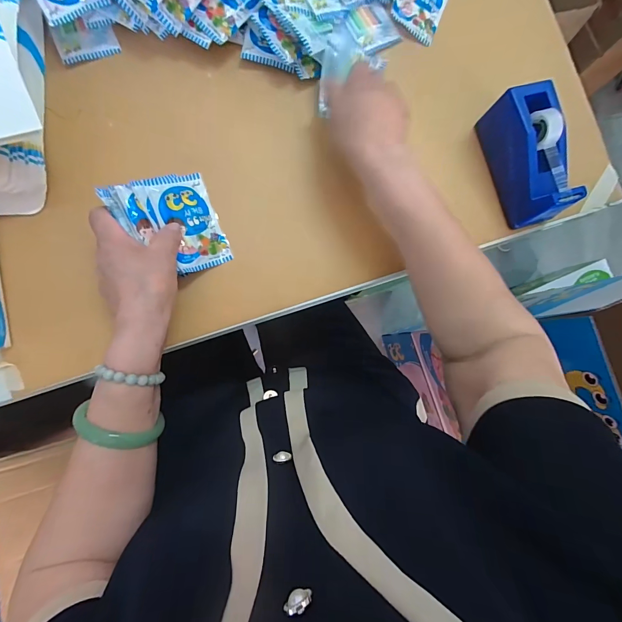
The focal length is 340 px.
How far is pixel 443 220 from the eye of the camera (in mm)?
322

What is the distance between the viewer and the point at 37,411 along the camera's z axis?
0.480 metres

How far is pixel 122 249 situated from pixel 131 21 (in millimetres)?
291

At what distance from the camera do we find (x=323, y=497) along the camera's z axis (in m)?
0.244

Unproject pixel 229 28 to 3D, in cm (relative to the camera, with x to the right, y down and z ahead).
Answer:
(-9.5, -33.0, 39.3)

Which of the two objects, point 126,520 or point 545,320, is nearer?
point 126,520

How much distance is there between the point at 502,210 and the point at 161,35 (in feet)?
1.556

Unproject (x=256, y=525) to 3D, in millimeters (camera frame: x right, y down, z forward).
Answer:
(-39, 153, 239)

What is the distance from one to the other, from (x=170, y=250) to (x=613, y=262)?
1424 mm

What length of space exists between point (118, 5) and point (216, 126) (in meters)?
0.153

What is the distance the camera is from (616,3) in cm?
85.5

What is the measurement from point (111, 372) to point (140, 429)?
0.195 feet

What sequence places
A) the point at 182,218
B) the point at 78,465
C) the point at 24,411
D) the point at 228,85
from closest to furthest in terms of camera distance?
the point at 78,465, the point at 182,218, the point at 228,85, the point at 24,411

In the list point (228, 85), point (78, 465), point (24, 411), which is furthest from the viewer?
point (24, 411)

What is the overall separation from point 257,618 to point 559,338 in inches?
17.05

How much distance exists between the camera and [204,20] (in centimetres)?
38.6

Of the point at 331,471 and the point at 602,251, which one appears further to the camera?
the point at 602,251

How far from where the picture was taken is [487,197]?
0.446 meters

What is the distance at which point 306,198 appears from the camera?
426 mm

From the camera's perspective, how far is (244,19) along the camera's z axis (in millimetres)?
397

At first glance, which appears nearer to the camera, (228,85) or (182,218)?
(182,218)

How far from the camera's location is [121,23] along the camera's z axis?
38.9 cm

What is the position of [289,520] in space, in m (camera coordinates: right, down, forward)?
(-0.015, 0.148, 0.238)
